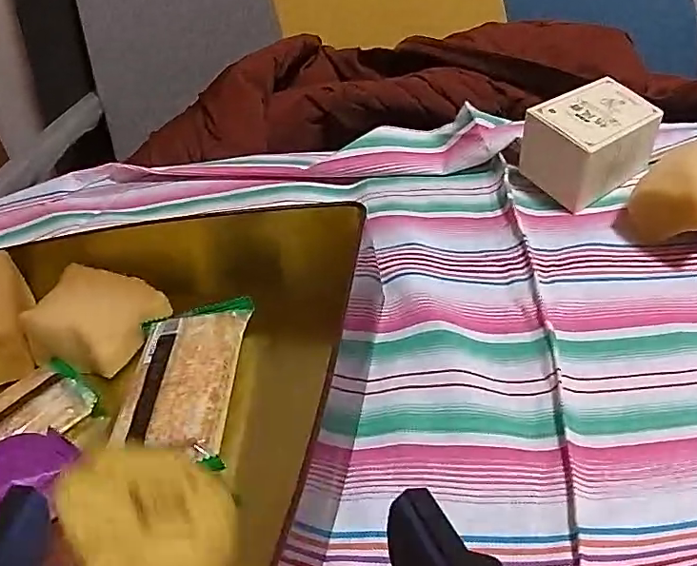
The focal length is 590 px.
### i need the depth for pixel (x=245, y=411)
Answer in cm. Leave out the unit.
25.7

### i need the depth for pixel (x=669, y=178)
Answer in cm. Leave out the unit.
28.0

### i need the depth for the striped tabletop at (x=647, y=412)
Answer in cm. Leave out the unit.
21.8

